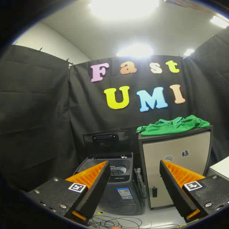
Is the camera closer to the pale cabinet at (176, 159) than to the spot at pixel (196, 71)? Yes
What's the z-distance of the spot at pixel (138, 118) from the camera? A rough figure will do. The spot at pixel (138, 118) sits about 1.2 m away.
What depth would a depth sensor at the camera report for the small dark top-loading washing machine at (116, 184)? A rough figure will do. The depth is 0.5 m.
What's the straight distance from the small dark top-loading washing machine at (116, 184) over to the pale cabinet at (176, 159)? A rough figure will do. About 0.4 m.
